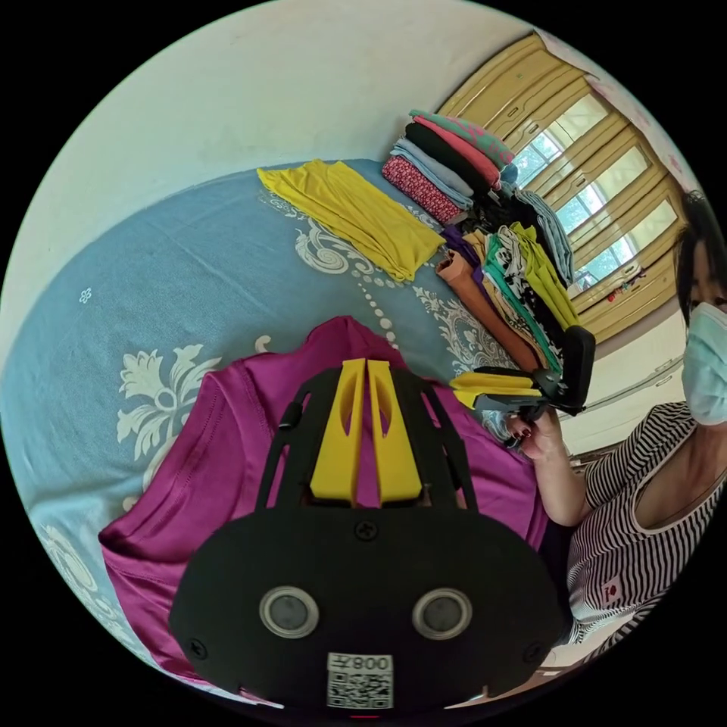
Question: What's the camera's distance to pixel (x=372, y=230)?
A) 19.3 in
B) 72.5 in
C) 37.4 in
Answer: A) 19.3 in

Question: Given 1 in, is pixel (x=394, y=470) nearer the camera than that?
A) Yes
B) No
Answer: B) No

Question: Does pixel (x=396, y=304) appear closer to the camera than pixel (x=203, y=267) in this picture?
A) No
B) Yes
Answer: A) No

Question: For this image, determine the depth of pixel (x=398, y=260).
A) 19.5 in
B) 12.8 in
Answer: A) 19.5 in

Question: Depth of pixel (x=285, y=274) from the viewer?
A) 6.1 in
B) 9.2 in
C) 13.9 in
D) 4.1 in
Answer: C) 13.9 in

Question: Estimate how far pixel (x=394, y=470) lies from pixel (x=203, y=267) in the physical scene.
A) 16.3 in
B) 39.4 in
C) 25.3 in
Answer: A) 16.3 in

